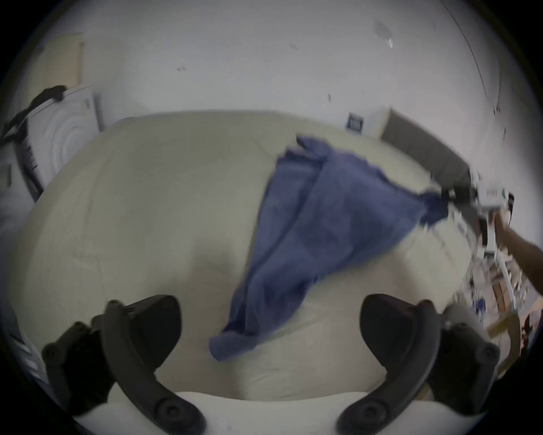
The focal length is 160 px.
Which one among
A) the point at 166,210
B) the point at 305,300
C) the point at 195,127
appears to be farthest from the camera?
the point at 195,127

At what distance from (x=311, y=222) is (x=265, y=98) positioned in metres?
0.952

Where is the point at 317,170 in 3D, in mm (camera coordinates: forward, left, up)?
(361, -108, 113)

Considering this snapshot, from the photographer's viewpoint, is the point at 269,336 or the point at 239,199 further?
the point at 239,199

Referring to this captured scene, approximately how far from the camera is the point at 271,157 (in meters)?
0.391

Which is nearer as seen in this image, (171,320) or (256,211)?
(171,320)

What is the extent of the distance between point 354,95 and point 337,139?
590mm

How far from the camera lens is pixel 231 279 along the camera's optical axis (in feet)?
0.577

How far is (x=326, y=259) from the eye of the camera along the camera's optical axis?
208 millimetres

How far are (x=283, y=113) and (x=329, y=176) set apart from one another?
828 millimetres

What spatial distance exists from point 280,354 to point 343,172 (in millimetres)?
384

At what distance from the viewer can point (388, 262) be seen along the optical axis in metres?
0.239

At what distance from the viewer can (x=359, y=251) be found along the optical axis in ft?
0.760

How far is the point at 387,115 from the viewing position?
0.984 metres

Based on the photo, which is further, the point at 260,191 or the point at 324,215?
the point at 260,191

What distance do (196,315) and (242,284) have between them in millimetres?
64

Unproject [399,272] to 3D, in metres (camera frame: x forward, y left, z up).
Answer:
(0.226, -0.238, -0.101)

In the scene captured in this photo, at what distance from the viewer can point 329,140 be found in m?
0.649

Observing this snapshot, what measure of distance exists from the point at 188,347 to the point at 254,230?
0.174 metres

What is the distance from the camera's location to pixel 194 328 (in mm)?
128

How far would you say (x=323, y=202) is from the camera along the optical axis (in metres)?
0.280

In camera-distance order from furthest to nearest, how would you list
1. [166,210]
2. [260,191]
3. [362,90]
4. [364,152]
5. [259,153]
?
1. [362,90]
2. [364,152]
3. [259,153]
4. [260,191]
5. [166,210]

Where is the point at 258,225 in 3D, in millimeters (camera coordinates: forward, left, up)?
(229, 19, -10)
